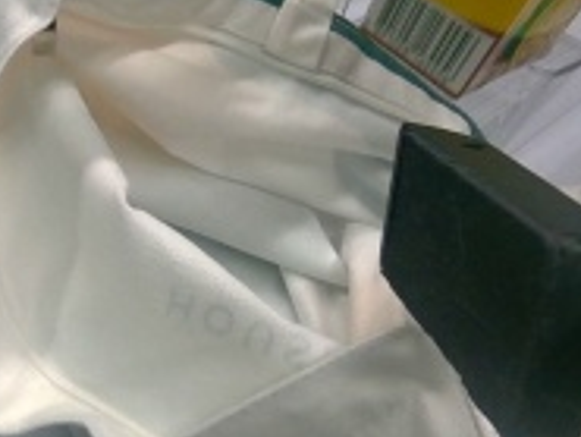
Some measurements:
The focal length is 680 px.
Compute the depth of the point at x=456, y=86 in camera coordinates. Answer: Approximately 230 millimeters
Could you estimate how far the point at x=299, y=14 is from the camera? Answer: Approximately 285 millimeters
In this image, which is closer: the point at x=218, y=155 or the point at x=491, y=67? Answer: The point at x=491, y=67
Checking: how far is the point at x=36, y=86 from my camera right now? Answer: Approximately 233 millimeters
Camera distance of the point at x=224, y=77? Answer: Approximately 273 millimeters
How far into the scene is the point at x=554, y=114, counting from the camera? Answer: Approximately 487 millimeters
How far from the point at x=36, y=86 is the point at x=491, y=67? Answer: Approximately 153 millimeters
